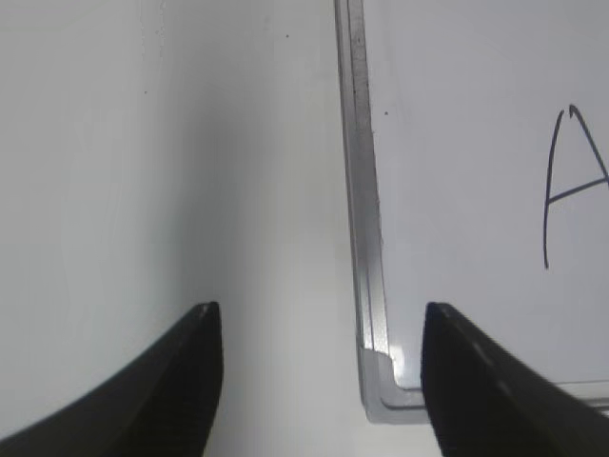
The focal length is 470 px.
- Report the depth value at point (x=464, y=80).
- 333 millimeters
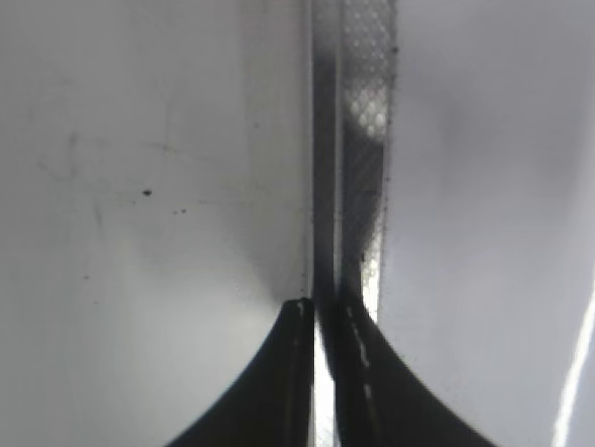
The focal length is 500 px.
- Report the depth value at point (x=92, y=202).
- 113 millimeters
